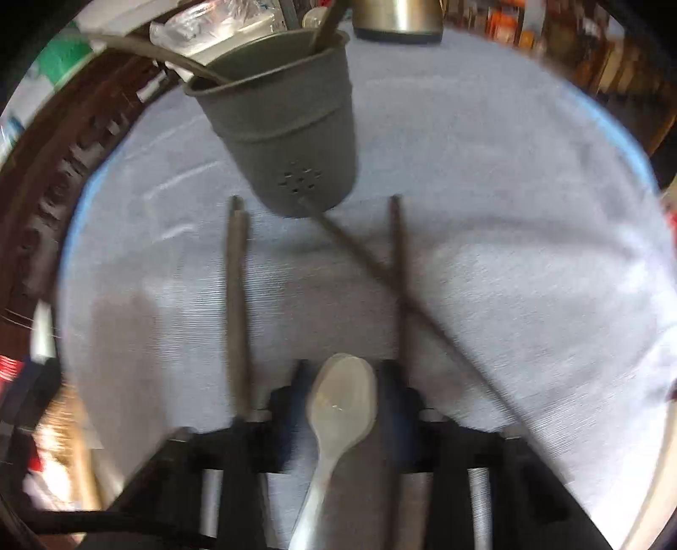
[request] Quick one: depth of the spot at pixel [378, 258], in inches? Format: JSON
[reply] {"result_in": 5}
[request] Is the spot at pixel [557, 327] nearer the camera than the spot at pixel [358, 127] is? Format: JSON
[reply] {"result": true}
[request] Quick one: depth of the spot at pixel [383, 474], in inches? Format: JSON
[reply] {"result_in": 4}
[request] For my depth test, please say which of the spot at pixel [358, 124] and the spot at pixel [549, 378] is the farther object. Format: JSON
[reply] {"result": "spot at pixel [358, 124]"}
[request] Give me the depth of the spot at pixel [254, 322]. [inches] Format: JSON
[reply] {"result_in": 5}
